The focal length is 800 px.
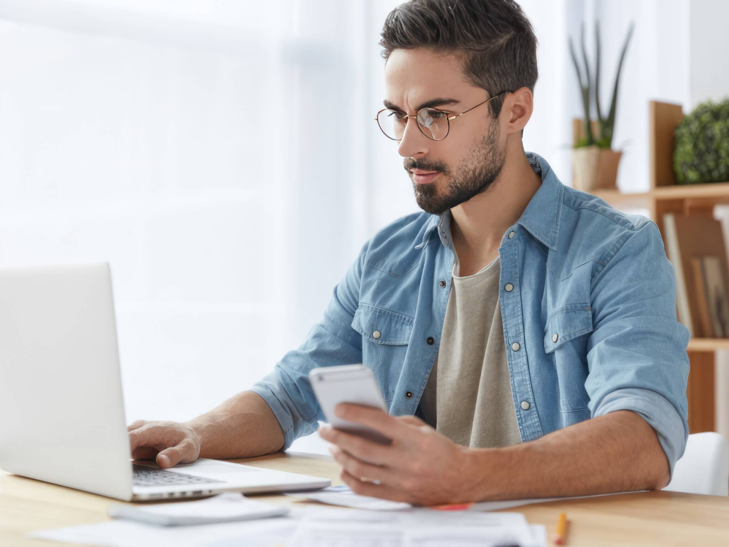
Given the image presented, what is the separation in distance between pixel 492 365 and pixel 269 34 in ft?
5.40

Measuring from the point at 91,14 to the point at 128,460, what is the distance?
170 cm

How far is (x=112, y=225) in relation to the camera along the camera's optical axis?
228cm

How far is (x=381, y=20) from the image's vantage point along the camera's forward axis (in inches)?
118

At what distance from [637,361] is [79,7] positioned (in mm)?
1825

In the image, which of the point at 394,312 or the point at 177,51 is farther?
the point at 177,51

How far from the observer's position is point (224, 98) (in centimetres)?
256

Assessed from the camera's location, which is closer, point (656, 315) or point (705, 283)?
point (656, 315)

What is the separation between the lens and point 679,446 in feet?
3.71

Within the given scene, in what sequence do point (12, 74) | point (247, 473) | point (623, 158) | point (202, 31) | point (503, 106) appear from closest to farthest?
point (247, 473) → point (503, 106) → point (12, 74) → point (202, 31) → point (623, 158)

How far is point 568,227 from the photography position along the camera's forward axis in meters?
1.43

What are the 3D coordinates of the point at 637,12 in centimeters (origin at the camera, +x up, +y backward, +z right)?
(109, -333, 114)

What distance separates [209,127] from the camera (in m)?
2.52

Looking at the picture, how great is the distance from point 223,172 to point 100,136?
42 centimetres

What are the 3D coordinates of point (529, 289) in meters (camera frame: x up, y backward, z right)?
(-0.03, -1.41, 0.29)

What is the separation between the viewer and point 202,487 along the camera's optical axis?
0.99 metres

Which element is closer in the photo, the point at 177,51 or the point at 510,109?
the point at 510,109

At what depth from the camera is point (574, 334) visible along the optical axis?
1293 mm

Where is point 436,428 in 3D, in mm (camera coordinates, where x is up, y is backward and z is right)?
(-290, -1495, 136)

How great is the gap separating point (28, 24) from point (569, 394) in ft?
5.62

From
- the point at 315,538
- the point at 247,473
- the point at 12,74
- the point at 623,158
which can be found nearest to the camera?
the point at 315,538

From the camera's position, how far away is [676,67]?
3.22 metres

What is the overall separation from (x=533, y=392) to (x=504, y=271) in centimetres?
22
